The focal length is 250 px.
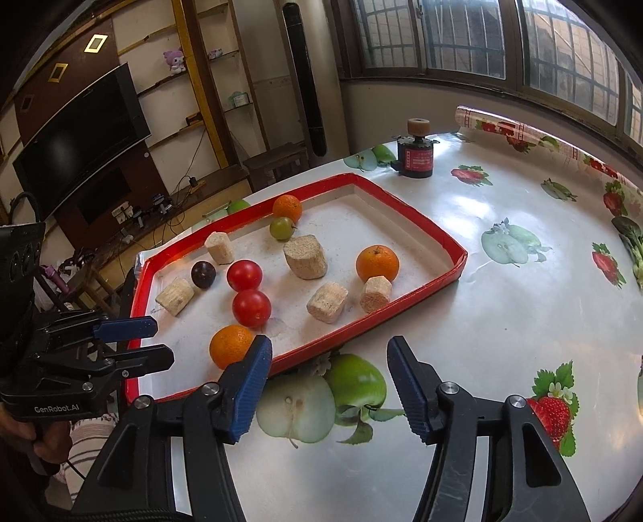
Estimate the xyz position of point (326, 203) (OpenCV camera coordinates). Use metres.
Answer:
(-0.001, -0.096, 0.317)

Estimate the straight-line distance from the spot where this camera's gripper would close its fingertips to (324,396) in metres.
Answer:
0.053

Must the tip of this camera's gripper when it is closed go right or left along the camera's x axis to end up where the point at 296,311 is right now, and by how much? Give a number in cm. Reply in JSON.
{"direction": "left", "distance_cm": 2.7}

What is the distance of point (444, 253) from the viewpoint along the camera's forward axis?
209 millimetres

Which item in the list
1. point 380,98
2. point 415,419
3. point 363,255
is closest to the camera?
point 415,419

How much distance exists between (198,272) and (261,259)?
6.9cm

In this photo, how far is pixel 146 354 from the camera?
12.4 cm

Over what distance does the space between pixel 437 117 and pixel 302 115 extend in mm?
1029

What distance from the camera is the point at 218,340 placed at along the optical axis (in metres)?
0.155

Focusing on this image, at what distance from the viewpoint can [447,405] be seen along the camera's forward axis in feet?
0.218

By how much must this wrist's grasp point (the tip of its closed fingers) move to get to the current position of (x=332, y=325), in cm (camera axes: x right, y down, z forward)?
(0.3, 0.1, 5.8)

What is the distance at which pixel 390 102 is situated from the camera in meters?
1.403

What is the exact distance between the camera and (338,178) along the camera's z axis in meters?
0.313

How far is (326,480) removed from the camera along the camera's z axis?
0.378ft

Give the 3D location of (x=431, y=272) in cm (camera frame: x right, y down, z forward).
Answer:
(9.3, -0.4, 21.2)

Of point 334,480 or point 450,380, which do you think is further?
point 450,380

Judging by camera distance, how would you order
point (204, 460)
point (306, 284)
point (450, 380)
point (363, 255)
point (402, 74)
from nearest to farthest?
point (204, 460), point (450, 380), point (363, 255), point (306, 284), point (402, 74)

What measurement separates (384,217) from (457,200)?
0.379ft

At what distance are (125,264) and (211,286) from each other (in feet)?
5.723

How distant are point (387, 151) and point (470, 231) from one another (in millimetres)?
223

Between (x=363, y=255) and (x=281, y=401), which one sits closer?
(x=281, y=401)

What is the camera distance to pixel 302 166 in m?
1.483

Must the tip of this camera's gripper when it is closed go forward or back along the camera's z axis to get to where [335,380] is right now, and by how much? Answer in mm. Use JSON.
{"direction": "forward", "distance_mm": 34}

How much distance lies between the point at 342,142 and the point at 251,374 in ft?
6.831

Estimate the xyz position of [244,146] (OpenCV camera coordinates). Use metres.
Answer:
(-0.694, -1.089, 1.780)

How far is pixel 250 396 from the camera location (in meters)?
0.082

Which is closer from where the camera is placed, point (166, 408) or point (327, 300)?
point (166, 408)
